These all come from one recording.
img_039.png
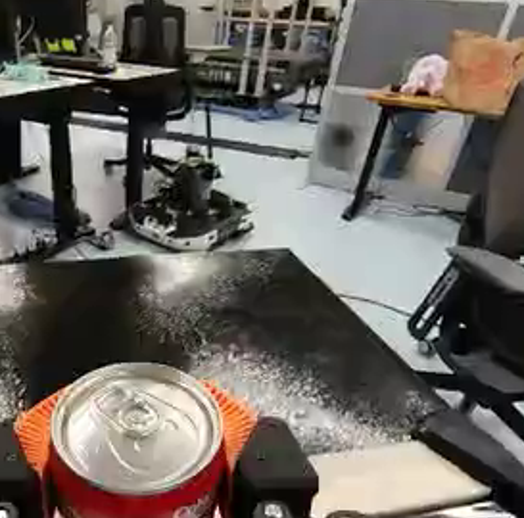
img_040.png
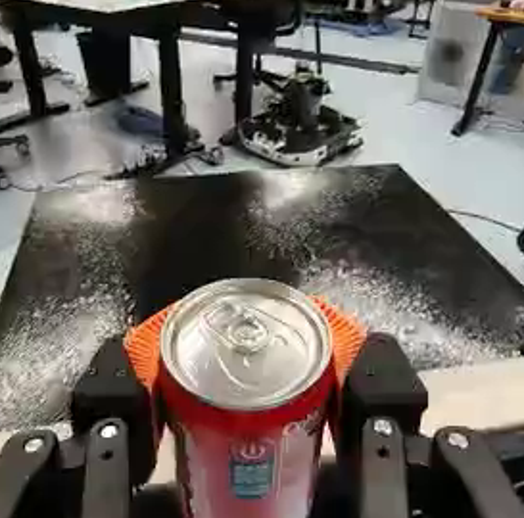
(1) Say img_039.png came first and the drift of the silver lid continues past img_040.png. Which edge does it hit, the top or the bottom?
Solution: The top
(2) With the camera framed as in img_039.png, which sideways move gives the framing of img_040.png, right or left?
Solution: Left
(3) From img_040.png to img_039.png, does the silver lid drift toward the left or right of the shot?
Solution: Left
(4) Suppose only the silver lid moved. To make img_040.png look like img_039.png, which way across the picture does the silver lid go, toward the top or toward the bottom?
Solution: Toward the bottom
